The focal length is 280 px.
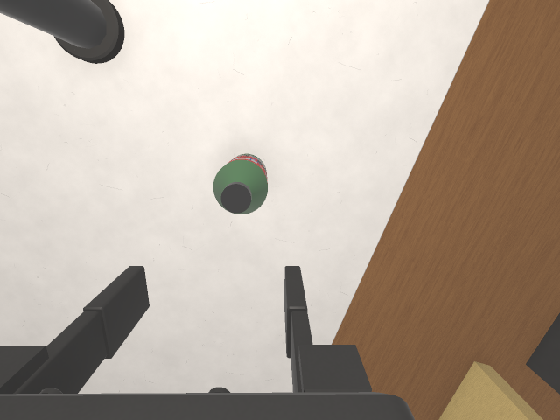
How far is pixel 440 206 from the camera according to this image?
132.6 centimetres

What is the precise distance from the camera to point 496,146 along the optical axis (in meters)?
1.267

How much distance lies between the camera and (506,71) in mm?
1186

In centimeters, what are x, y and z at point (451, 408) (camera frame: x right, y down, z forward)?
(98.3, 113.9, 161.8)

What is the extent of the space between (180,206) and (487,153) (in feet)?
4.560

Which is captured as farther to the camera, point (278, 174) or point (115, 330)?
point (278, 174)

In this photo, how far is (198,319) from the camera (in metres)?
0.524

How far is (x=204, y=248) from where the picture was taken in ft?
1.604

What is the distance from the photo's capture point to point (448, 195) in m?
1.315

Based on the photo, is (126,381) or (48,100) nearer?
(48,100)

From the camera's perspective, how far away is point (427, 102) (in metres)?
0.447

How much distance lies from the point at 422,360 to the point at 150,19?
1864mm

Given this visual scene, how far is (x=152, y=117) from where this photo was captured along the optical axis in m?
0.430

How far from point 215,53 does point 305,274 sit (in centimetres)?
38.7

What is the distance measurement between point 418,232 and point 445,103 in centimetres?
58.4

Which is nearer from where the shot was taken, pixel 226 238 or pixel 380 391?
pixel 226 238

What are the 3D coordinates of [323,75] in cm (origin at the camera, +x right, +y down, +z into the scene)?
(6.6, -20.4, 42.8)
